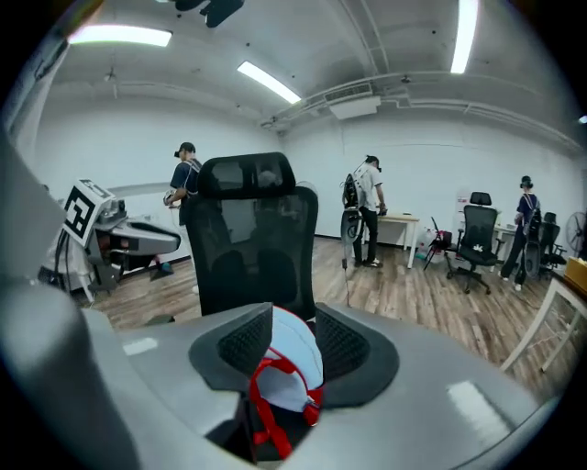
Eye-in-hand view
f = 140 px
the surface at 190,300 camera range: 120.3cm
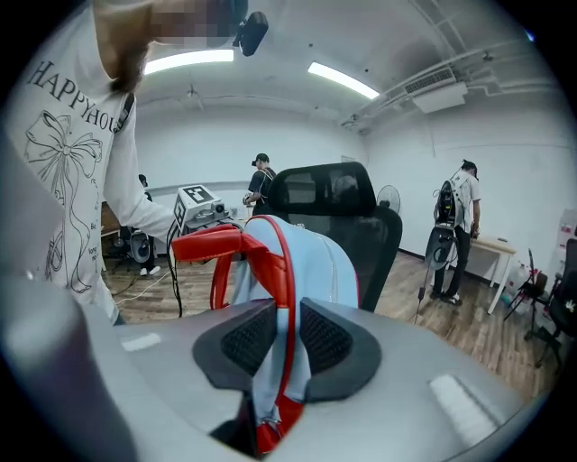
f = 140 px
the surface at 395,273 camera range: 175.4cm
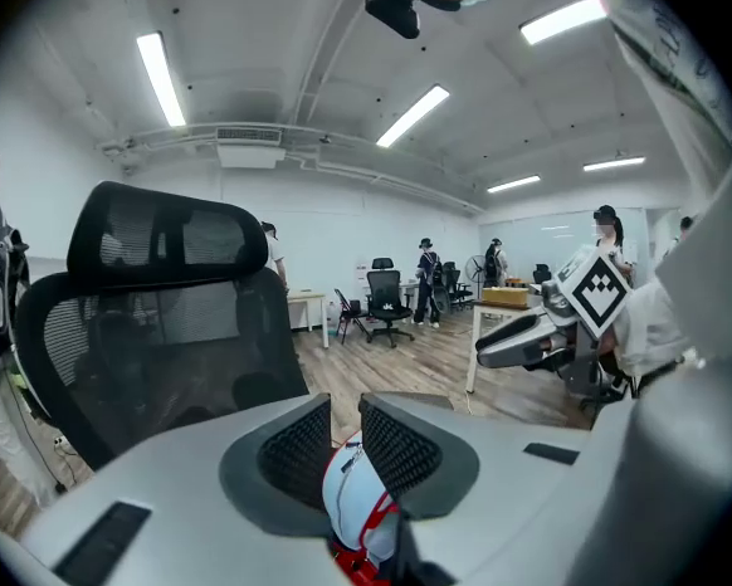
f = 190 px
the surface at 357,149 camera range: 311.7cm
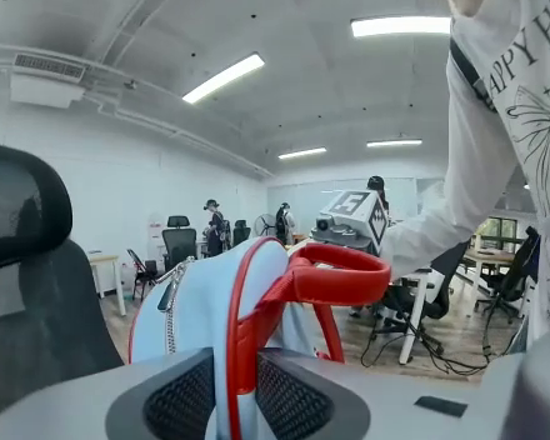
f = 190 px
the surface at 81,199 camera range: 191.7cm
